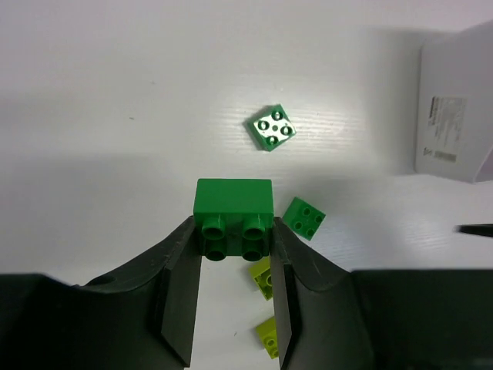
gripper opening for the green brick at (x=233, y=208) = 0.031 metres
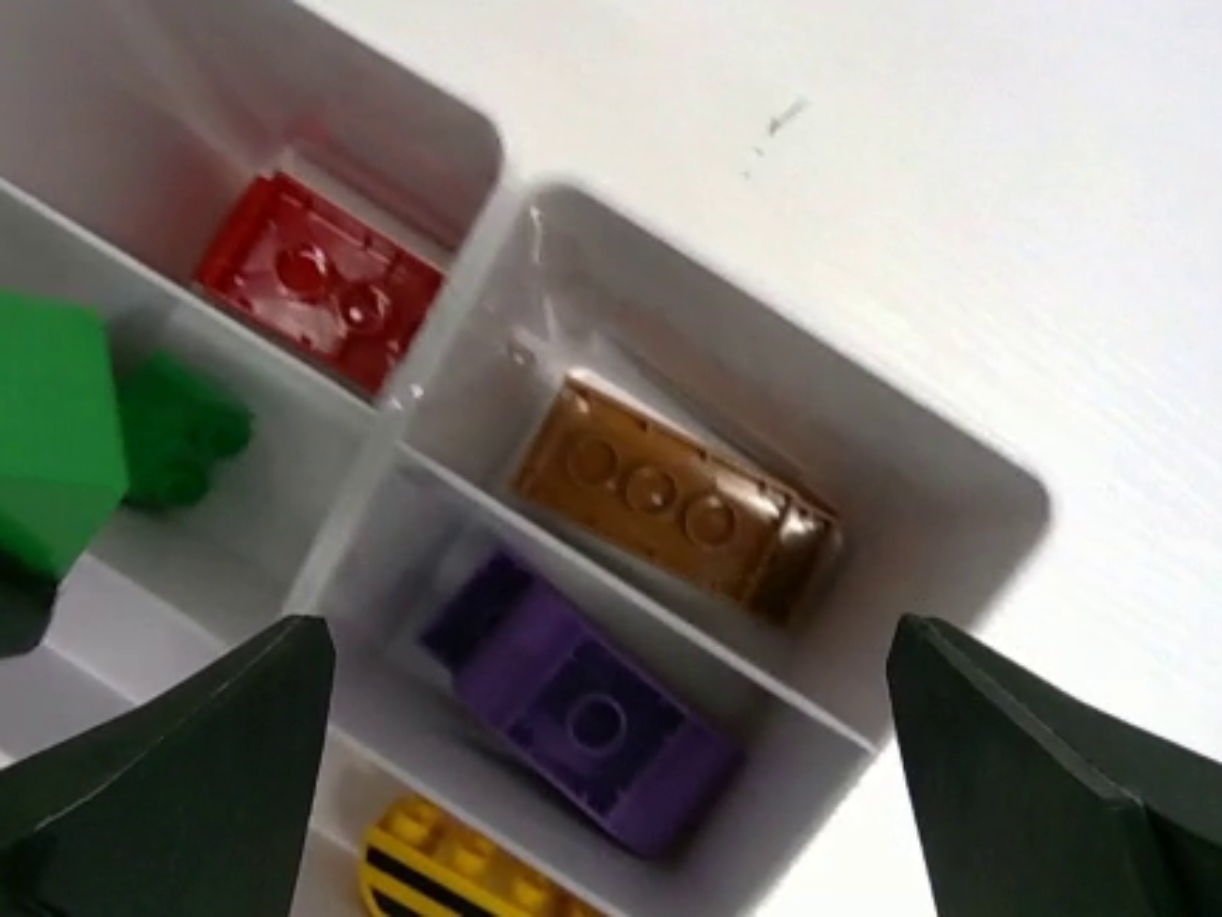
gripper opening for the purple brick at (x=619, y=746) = 0.031 metres
